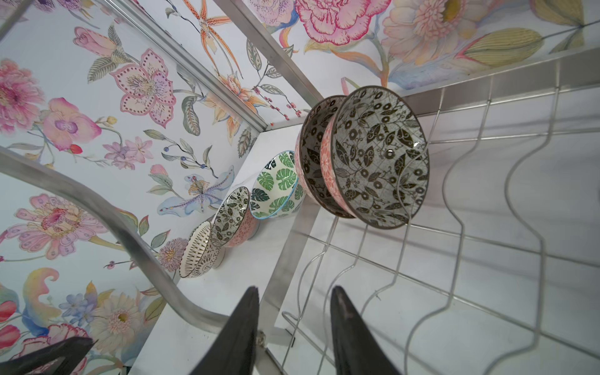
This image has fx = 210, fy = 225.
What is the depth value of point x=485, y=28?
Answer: Maybe 24.0 cm.
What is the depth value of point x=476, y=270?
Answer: Maybe 16.7 cm.
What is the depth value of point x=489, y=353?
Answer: Maybe 14.4 cm.
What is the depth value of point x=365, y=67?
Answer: Maybe 35.7 cm.
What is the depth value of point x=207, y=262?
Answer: Maybe 40.8 cm.
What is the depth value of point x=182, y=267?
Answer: Maybe 45.0 cm.
